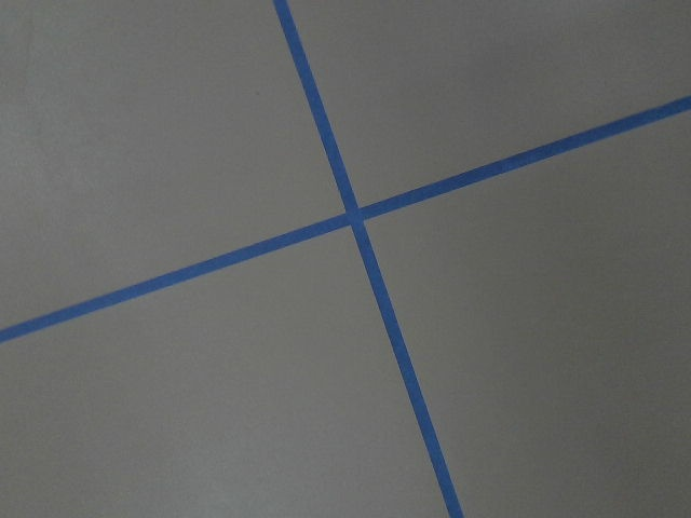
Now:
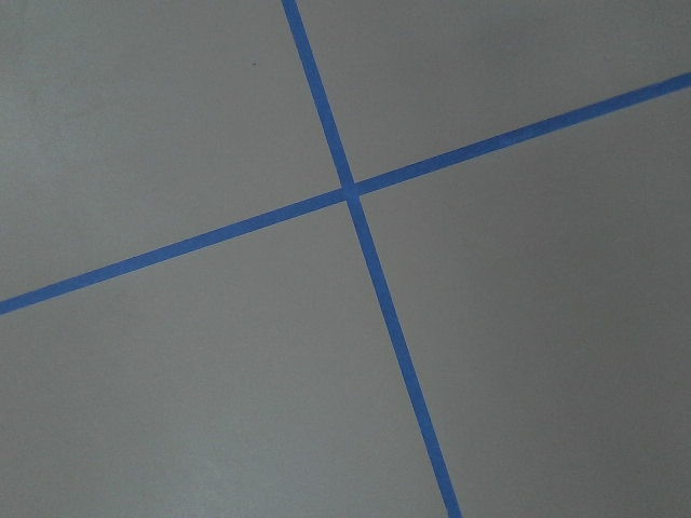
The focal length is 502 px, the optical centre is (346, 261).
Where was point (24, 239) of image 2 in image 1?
[30, 266]
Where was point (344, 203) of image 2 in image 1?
[349, 228]
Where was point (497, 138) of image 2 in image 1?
[499, 163]
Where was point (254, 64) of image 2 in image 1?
[257, 91]
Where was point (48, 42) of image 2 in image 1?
[53, 72]
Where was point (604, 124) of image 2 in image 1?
[605, 148]
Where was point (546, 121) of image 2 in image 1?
[548, 145]
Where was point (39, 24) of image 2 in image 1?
[44, 54]
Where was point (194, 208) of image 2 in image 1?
[199, 235]
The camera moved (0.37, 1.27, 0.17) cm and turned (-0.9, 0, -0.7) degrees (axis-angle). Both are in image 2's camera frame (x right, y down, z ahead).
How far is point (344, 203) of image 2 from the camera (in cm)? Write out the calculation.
Same point in image 1: (349, 228)
Lens distortion: small
With the camera's turn undone = (349, 228) rotated by (0.9, 0, 0.7) degrees = (349, 220)
Shift in y = 220 − 203 = 17 px
Pixels from centre = 220 − 261 = -41 px
Depth = (focal length × move down − pixels from centre × move ahead) ÷ shift = (502 × 1.27 − (-41) × 0.17) ÷ 17 = (637.54 − (-6.97)) ÷ 17 = 644.51 ÷ 17 = 37.9 cm
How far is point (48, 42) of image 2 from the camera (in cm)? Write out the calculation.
Same point in image 1: (53, 72)
Lens distortion: small
With the camera's turn undone = (53, 72) rotated by (0.9, 0, 0.7) degrees = (54, 59)
Shift in y = 59 − 42 = 17 px
Pixels from centre = 59 − 261 = -202 px
Depth = (focal length × move down − pixels from centre × move ahead) ÷ shift = (502 × 1.27 − (-202) × 0.17) ÷ 17 = (637.54 − (-34.34)) ÷ 17 = 671.88 ÷ 17 = 39.5 cm
